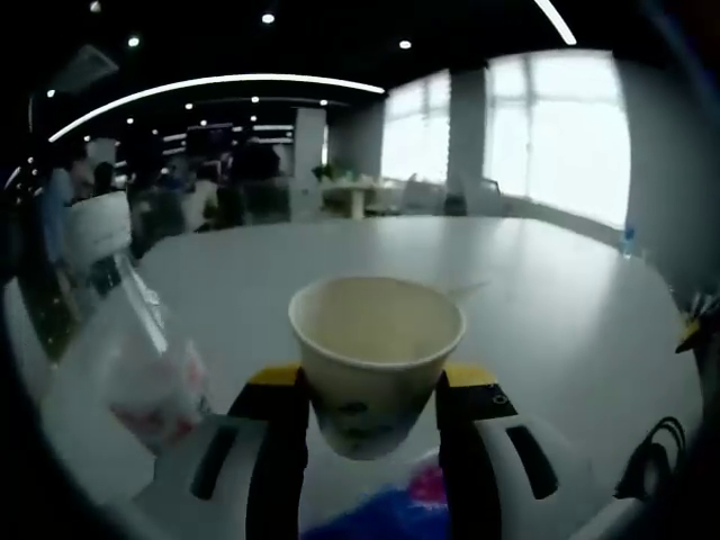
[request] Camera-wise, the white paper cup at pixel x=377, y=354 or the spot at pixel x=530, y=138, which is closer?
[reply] white paper cup at pixel x=377, y=354
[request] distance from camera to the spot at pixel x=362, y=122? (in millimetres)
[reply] 4673
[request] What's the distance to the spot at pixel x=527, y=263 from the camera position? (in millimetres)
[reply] 528
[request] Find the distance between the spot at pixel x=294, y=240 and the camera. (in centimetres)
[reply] 59.5
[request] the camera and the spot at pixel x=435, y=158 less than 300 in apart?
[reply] yes
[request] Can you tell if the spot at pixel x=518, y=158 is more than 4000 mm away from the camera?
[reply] no
